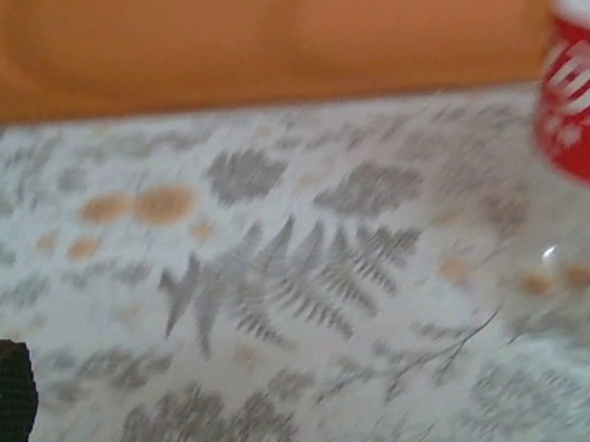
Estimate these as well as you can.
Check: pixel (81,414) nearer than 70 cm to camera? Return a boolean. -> True
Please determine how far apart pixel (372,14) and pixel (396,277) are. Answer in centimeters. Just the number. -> 25.0
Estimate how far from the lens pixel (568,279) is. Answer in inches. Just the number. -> 13.1
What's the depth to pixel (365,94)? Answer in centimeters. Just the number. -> 53.8
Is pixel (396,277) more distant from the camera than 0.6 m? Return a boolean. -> False
